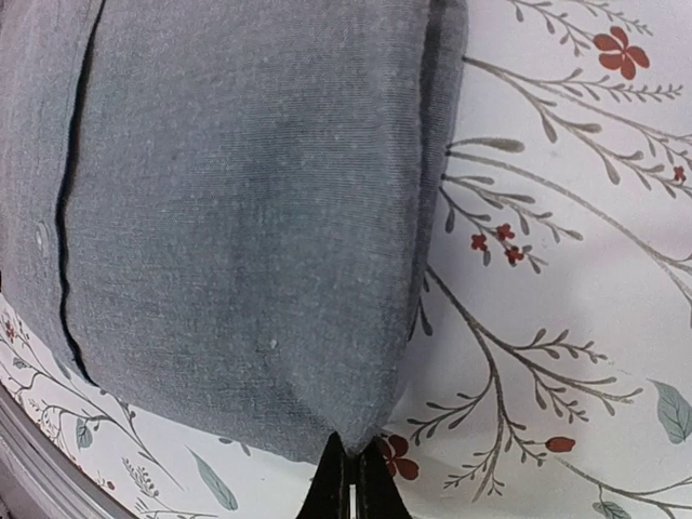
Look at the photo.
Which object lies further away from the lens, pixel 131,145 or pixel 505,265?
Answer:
Pixel 131,145
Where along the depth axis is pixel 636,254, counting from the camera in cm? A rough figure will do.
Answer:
7 centimetres
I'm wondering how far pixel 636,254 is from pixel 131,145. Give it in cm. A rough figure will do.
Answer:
14 centimetres
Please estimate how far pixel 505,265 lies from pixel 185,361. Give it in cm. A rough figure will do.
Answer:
9 centimetres
